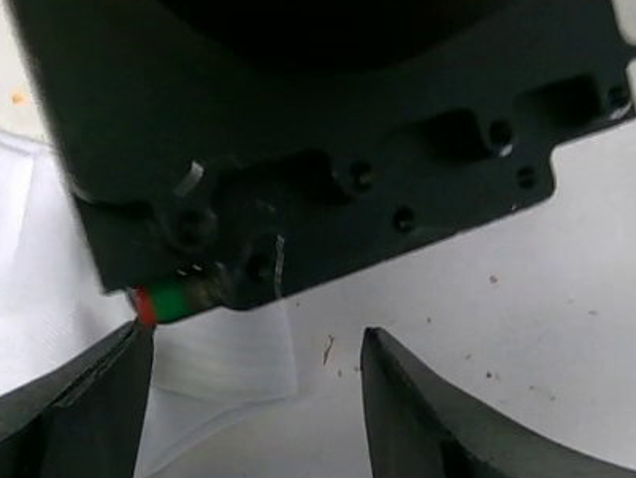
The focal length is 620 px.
Range to the white sock @ [238, 362]? Measure in cm. approximately 18 cm
Taking depth into account, what's the distance between the point at [229, 156] and the white sock @ [238, 362]? Measure in cm. approximately 13 cm
So which is further, the point at [84, 477] or the point at [132, 48]? the point at [84, 477]
Guess how far the point at [229, 156] is from the lens. Measure in cm. approximately 7 cm
distance camera the point at [175, 18]
Measure in cm. approximately 6 cm
Given 15 cm, is the point at [57, 383] nearer the camera than that? (Y/N) Y
How do the point at [592, 212] and the point at [75, 319] compare, which is closer to the camera? the point at [75, 319]
I'd like to know the distance between the point at [132, 48] and the point at [84, 477]. Measure in cm. approximately 7 cm
